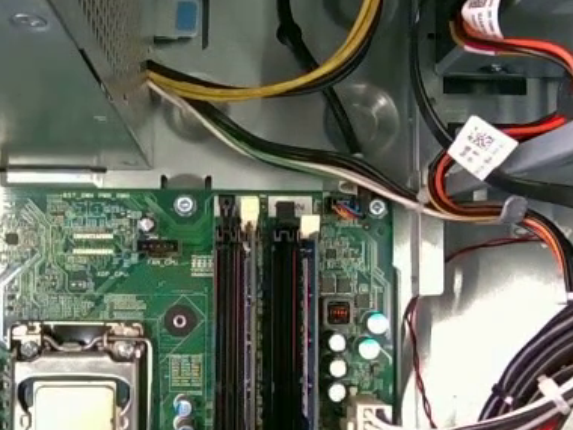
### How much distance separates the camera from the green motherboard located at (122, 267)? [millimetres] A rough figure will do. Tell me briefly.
I'd estimate 219 mm.

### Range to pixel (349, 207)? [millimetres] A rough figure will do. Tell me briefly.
Roughly 226 mm from the viewpoint.

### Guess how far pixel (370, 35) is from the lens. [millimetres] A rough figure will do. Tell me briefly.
Approximately 185 mm.

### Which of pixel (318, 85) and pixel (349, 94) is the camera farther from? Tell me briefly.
Pixel (349, 94) is the more distant one.

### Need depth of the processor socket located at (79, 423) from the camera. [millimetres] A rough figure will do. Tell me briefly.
Roughly 205 mm.

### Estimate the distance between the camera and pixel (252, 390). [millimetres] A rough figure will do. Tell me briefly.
Depth: 215 mm.

